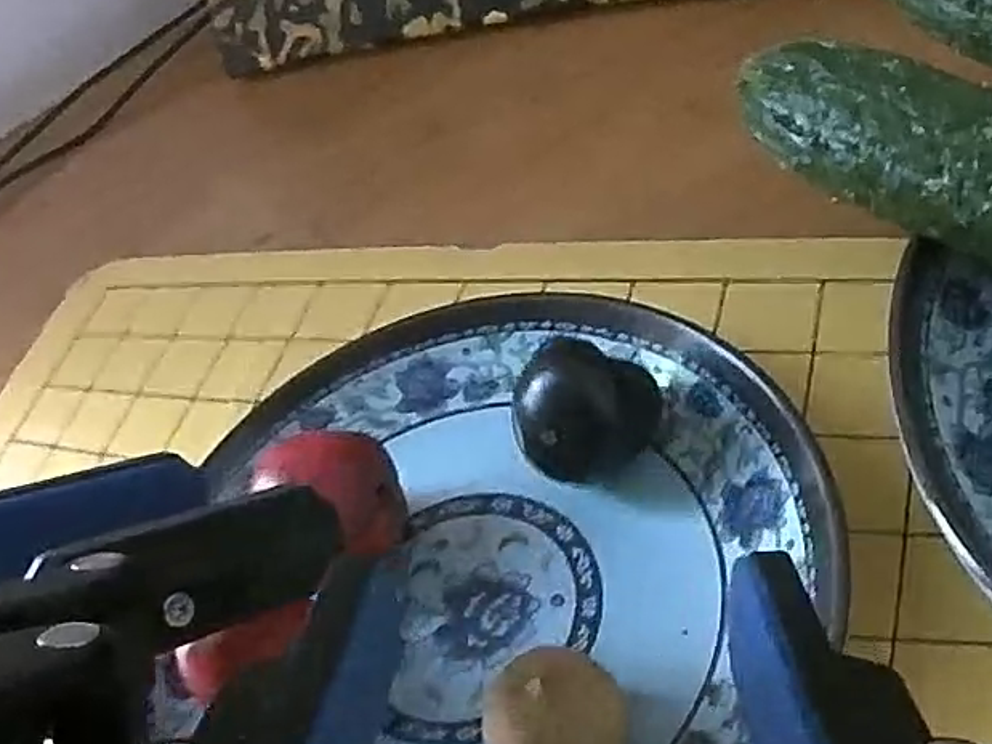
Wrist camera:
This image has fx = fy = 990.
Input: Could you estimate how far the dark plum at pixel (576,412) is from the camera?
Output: About 7.7 inches.
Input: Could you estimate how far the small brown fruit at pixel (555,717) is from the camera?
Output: About 5.8 inches.
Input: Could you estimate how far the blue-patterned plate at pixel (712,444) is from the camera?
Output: About 7.7 inches.
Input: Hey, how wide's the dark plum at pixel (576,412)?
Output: Maybe 1.2 inches.
